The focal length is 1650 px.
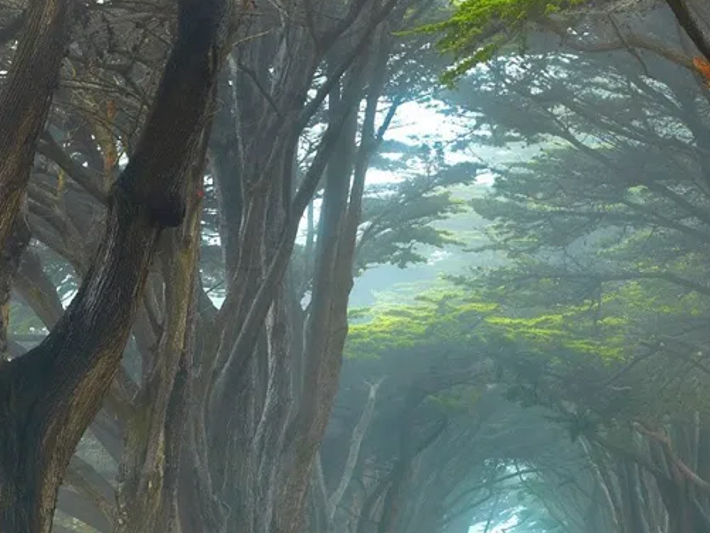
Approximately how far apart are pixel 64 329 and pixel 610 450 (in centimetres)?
1929

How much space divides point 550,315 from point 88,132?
1159 cm

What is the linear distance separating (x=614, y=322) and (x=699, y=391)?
7.74ft

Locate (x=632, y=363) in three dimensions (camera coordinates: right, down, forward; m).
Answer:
(4.35, 1.53, 25.79)

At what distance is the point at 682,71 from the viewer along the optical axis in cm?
2014

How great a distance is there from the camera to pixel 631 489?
3338 cm

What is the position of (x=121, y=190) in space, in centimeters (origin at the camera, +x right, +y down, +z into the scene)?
(-161, -53, 1161)

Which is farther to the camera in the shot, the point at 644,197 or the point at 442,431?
the point at 442,431

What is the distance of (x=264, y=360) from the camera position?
19.4 metres

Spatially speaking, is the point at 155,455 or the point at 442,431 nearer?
the point at 155,455

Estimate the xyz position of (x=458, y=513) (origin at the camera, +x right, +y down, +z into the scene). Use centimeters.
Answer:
(305, 721, 4888)

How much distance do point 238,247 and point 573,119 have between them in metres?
6.40

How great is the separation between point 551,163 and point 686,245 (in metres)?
3.00

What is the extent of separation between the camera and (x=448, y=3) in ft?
67.4

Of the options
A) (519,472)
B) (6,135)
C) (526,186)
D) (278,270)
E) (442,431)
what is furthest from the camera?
(519,472)

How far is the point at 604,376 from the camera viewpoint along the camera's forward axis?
26143 millimetres

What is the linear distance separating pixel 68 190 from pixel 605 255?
12.1m

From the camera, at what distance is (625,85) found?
21.0 m

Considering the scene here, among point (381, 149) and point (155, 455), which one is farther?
point (381, 149)

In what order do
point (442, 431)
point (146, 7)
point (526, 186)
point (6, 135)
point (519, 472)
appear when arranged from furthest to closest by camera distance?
point (519, 472), point (442, 431), point (526, 186), point (146, 7), point (6, 135)

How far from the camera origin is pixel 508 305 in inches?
1088

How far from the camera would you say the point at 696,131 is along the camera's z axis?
67.8 ft

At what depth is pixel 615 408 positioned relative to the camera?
26257mm
